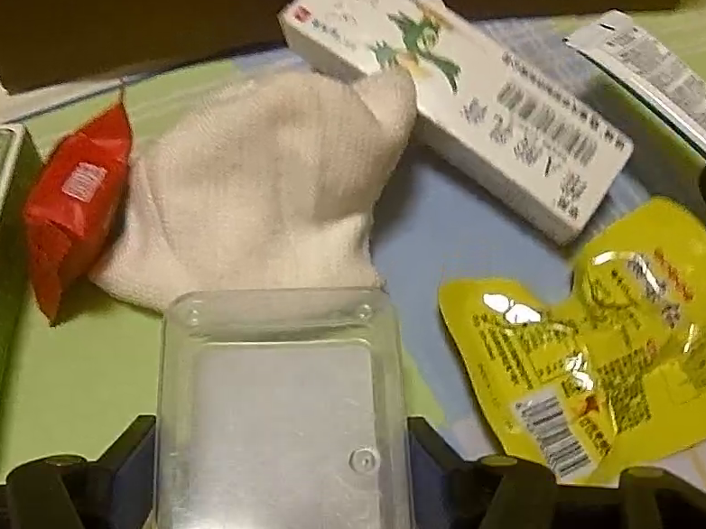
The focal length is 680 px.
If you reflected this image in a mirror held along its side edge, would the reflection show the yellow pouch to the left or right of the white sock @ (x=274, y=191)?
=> left
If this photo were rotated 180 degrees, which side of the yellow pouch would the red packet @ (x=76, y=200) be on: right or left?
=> right
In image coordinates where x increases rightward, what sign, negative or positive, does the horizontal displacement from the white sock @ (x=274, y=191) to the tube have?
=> positive
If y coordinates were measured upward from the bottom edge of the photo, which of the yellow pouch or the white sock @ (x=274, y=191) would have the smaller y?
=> the yellow pouch
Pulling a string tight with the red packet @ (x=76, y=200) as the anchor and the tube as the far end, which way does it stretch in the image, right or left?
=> right
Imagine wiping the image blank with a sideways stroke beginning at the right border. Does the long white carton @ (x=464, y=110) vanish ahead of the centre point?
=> yes
